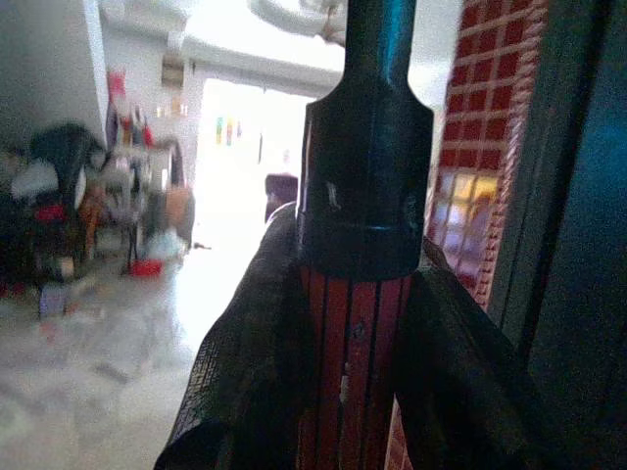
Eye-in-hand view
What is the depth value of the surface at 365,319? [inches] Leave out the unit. 2.7
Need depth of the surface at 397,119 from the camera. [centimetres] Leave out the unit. 6.3
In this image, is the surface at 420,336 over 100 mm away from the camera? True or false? False.
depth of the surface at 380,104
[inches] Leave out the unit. 2.5
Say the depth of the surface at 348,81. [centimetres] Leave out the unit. 6.4
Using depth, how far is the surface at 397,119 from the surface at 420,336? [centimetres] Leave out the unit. 3.7
